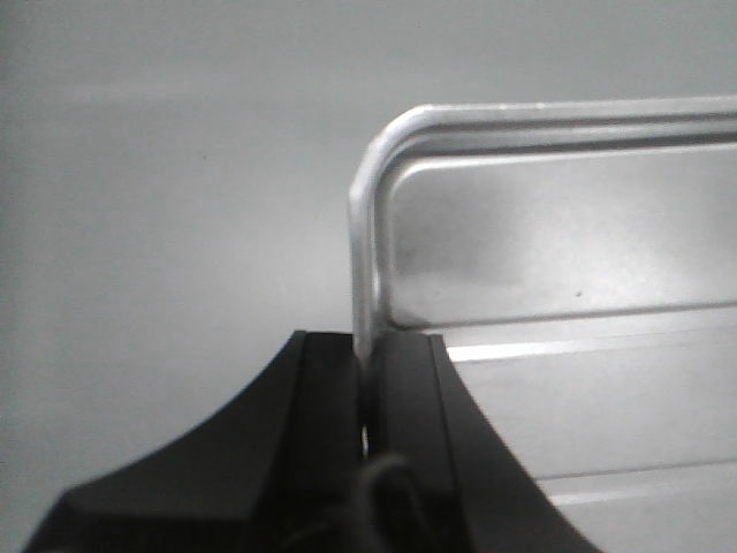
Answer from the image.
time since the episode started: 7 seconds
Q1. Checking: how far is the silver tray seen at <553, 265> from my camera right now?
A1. around 15.1 centimeters

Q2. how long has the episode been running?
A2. it has been running for 7 seconds.

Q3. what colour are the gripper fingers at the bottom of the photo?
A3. the gripper fingers are black.

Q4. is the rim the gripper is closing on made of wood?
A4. no, it looks like shiny metal

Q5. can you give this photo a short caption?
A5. gripper at the edge of a metal tray

